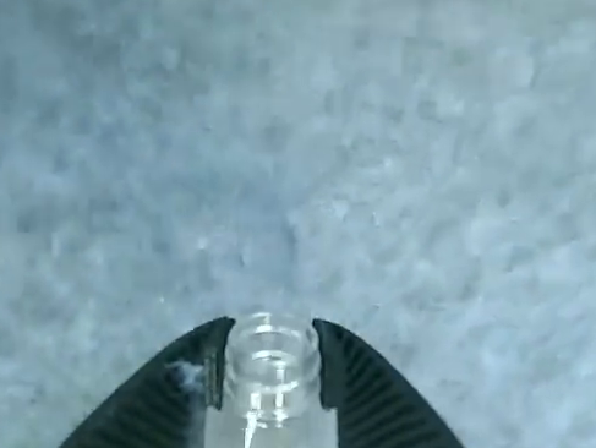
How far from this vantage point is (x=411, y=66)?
125 mm

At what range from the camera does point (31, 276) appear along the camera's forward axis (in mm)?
138

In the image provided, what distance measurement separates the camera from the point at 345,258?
0.450 ft

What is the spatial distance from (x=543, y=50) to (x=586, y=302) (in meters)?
0.064

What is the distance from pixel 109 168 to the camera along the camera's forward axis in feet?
0.429

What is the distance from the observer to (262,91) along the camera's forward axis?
126 mm

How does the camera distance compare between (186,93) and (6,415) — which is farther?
(6,415)

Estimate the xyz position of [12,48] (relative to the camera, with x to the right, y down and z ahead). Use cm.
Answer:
(-6.3, -3.9, 12.4)

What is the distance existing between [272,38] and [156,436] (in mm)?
85

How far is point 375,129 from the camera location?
12.9cm

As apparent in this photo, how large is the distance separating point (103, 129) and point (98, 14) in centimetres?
2.5

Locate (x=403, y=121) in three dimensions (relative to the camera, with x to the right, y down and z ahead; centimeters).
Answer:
(2.4, -2.4, 12.8)

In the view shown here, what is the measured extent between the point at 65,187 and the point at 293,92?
5.8cm

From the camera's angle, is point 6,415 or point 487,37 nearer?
point 487,37

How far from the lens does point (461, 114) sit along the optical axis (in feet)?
0.420

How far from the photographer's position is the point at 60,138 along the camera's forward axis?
129 millimetres
